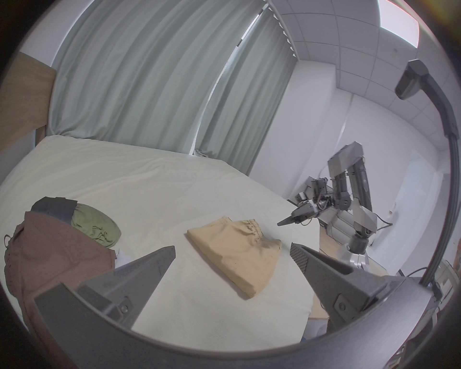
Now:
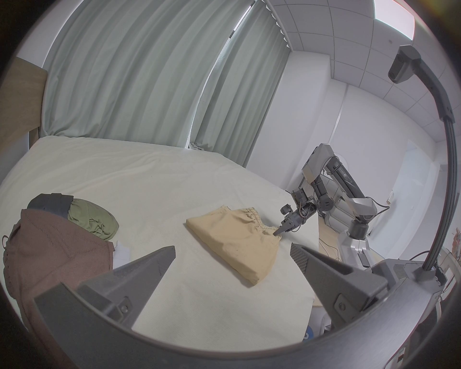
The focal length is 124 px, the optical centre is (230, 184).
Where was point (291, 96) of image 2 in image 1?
[296, 106]
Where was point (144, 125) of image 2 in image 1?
[150, 130]
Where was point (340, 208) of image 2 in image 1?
[342, 219]
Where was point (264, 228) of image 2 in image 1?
[264, 240]
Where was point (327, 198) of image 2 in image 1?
moved
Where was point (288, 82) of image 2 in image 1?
[293, 91]
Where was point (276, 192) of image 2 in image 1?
[278, 202]
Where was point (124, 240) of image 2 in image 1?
[126, 249]
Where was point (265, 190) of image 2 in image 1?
[268, 200]
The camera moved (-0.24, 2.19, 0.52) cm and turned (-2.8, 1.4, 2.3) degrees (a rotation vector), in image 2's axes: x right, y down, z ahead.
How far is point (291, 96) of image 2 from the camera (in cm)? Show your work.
In image 1: (296, 106)
Lens distortion: too large to triangulate
Depth by eye ≈ 183.3 cm
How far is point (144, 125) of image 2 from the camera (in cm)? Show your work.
In image 1: (150, 130)
Lens distortion: too large to triangulate
Depth by eye ≈ 92.2 cm
